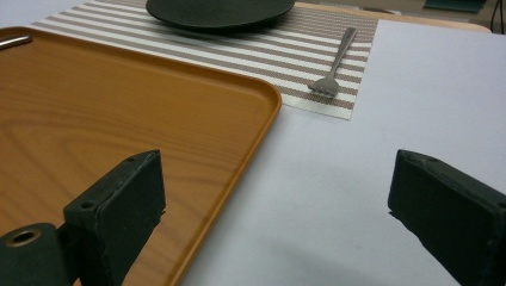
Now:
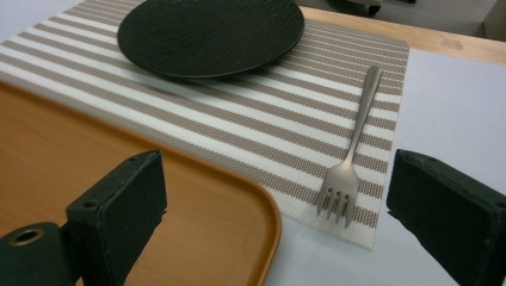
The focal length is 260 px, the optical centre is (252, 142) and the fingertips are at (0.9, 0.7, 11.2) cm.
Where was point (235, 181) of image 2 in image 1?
[245, 82]
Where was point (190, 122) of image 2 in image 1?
[206, 59]
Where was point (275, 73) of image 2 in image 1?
[272, 32]
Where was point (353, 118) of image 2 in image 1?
[334, 56]
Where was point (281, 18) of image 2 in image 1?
out of view
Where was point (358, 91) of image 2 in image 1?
[338, 42]
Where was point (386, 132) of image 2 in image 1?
[360, 62]
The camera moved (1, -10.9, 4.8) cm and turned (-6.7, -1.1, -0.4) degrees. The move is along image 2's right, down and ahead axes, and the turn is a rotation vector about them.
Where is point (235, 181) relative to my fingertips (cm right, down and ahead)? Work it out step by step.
Same point in image 1: (245, 82)
Lens distortion: small
Without the rotation = (245, 82) rotated by (6.7, 1.1, 0.4) degrees = (250, 49)
Parallax in y = 49 - 181 = -132 px
Pixels from centre = 49 - 142 = -93 px
Depth = (focal length * move down - pixels from centre * move ahead) / parallax = (260 * (-10.9) - (-93) * 4.8) / (-132) = (-2834 - (-446.4)) / (-132) = -2387.6 / (-132) = 18.1 cm
Right of the camera = (x - centre x) * depth / focal length = (235 - 252) * 18.1 / 260 = -1.2 cm
Down from the camera = (y - centre y) * depth / focal length = (181 - 142) * 18.1 / 260 = 2.7 cm
From the fingertips = (right, down, depth) - fingertips = (-1.2, 2.7, 18.1) - (0.9, 0.7, 11.2) = (-2.1, 2.0, 6.9) cm
Between the fingers? no
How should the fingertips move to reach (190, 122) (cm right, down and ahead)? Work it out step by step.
Same point in image 1: (206, 59)
Lens distortion: small
Without the rotation = (206, 59) rotated by (6.7, 1.1, 0.4) degrees = (210, 24)
Parallax in y = 24 - 122 = -98 px
Pixels from centre = 24 - 142 = -118 px
Depth = (focal length * move down - pixels from centre * move ahead) / parallax = (260 * (-10.9) - (-118) * 4.8) / (-98) = (-2834 - (-566.4)) / (-98) = -2267.6 / (-98) = 23.1 cm
Right of the camera = (x - centre x) * depth / focal length = (190 - 252) * 23.1 / 260 = -5.5 cm
Down from the camera = (y - centre y) * depth / focal length = (122 - 142) * 23.1 / 260 = -1.8 cm
From the fingertips = (right, down, depth) - fingertips = (-5.5, -1.8, 23.1) - (0.9, 0.7, 11.2) = (-6.4, -2.5, 11.9) cm
Between the fingers? no
